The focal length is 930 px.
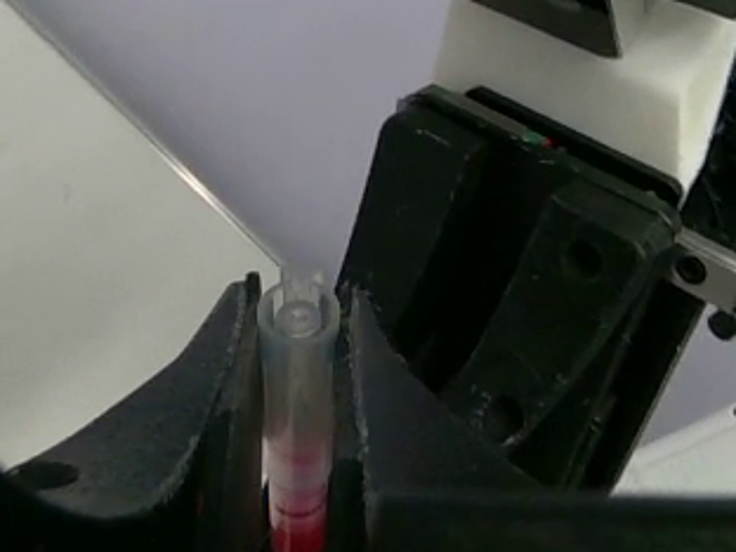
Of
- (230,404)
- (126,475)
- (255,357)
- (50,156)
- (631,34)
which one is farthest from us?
(50,156)

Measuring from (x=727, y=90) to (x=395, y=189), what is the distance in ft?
0.32

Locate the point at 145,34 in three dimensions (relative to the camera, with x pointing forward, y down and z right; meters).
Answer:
(0.825, -0.221, -0.204)

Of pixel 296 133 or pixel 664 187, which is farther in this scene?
pixel 296 133

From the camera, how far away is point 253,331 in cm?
12.3

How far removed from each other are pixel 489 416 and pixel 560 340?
0.065ft

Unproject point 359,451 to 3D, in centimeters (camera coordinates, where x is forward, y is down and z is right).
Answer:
(8.5, 1.6, -0.1)

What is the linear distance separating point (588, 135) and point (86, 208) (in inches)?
23.01

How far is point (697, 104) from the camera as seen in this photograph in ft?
0.57

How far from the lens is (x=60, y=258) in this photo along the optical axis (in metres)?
0.66

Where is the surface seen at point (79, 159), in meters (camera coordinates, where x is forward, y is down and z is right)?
(0.734, -0.094, -0.233)

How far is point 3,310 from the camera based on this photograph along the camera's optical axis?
0.60m

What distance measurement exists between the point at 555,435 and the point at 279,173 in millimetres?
682

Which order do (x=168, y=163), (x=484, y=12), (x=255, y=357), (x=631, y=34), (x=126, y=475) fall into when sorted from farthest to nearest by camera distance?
(x=168, y=163)
(x=484, y=12)
(x=631, y=34)
(x=255, y=357)
(x=126, y=475)

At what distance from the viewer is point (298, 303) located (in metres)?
0.13

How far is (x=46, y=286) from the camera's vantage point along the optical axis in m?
0.64

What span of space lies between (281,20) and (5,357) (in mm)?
372

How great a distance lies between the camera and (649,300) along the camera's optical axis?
0.19 m

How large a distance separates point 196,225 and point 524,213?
630 millimetres

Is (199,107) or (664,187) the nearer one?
(664,187)

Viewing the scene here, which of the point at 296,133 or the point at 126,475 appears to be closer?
the point at 126,475

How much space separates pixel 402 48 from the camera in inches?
30.15

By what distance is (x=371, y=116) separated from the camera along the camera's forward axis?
2.630 ft
